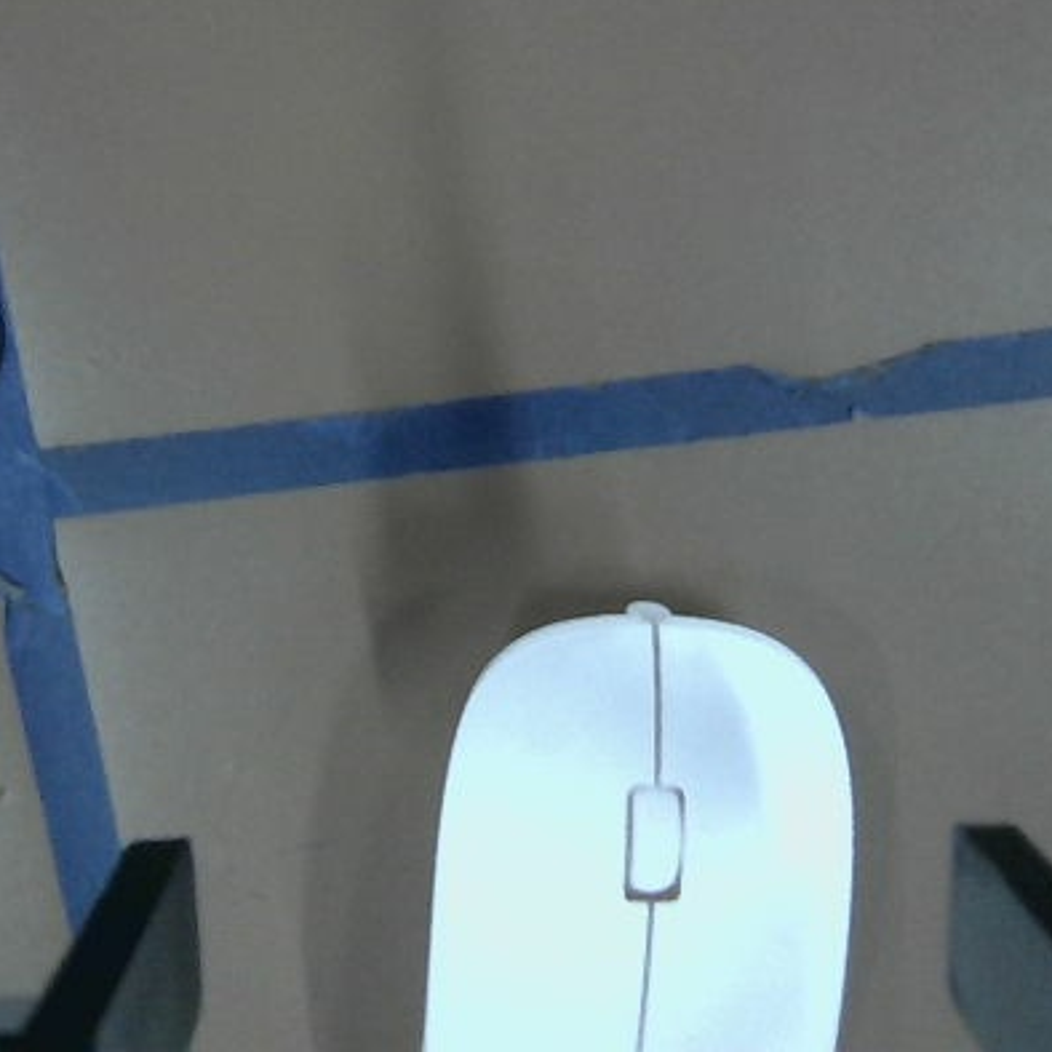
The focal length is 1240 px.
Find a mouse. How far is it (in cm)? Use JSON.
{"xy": [642, 877], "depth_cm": 16.5}
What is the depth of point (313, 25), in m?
0.16
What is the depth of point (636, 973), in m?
0.17
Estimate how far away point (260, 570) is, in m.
0.17
